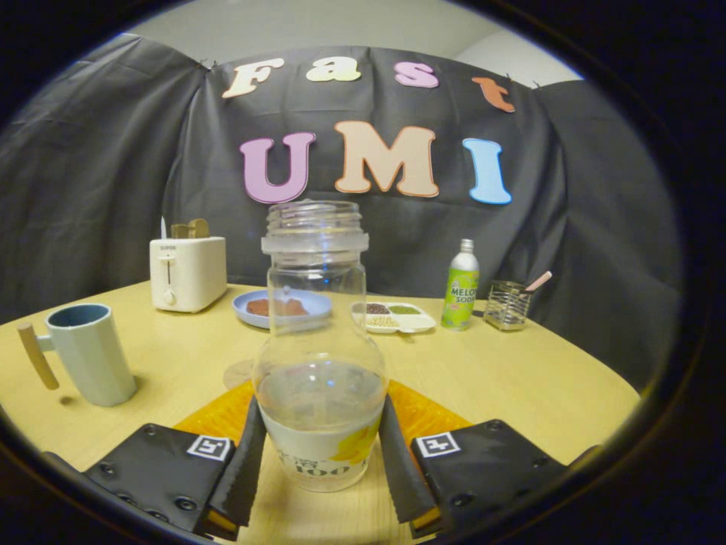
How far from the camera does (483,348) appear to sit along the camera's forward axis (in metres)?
0.37

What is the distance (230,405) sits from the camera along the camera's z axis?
89mm

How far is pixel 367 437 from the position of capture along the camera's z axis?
9.2cm

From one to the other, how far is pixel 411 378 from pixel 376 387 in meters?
0.21

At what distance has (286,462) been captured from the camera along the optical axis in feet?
0.30

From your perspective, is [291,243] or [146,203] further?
[146,203]

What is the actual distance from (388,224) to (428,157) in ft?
1.01

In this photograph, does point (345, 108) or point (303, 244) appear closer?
point (303, 244)

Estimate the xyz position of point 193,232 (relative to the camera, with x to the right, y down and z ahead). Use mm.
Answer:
(-382, -110, 464)

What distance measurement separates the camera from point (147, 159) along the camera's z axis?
26.67 inches

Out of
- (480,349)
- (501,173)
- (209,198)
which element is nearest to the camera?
(480,349)

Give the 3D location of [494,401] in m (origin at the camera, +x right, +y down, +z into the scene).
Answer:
(0.164, 0.168, 0.223)

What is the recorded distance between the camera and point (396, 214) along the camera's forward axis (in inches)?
30.70

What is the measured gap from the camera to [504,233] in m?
0.72

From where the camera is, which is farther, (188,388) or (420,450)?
(188,388)

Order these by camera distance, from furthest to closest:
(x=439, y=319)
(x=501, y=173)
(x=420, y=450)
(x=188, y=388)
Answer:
(x=501, y=173) > (x=439, y=319) > (x=188, y=388) > (x=420, y=450)

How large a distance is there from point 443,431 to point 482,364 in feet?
0.96

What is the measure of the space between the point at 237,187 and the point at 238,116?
0.43 m

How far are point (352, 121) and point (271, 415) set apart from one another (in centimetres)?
96.1

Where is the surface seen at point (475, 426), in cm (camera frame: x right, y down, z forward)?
(4.8, 6.8, 7.2)

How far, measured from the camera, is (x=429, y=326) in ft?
1.42

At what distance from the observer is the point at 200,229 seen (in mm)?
490

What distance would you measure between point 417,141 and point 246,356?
0.86 metres
